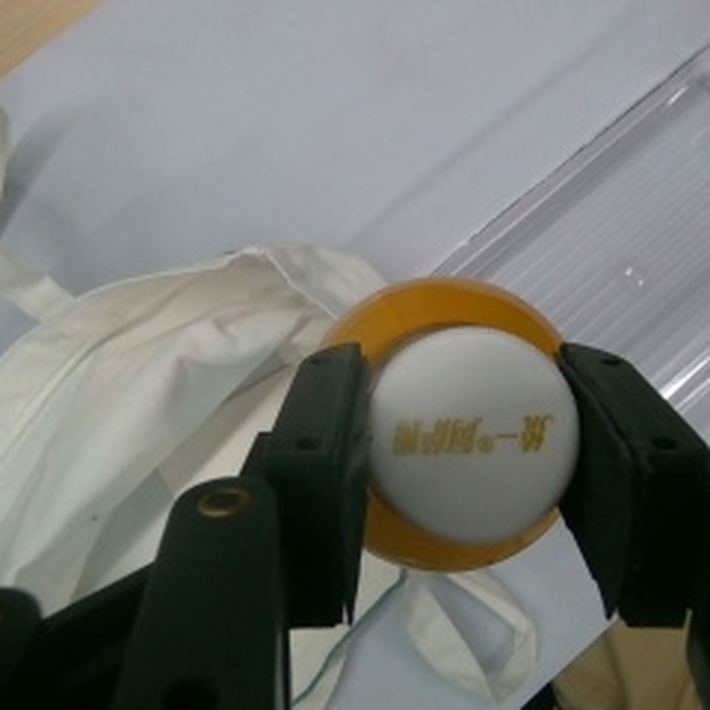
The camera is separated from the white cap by 9.1 cm.
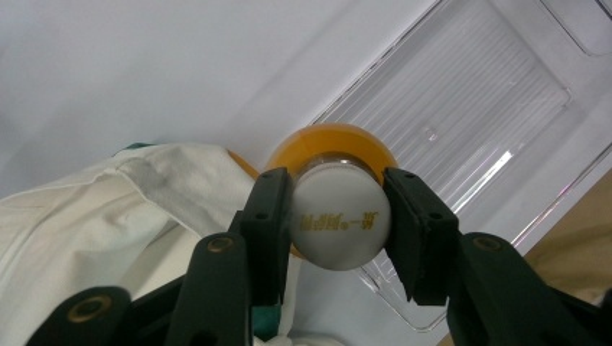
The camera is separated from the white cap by 9.1 cm.
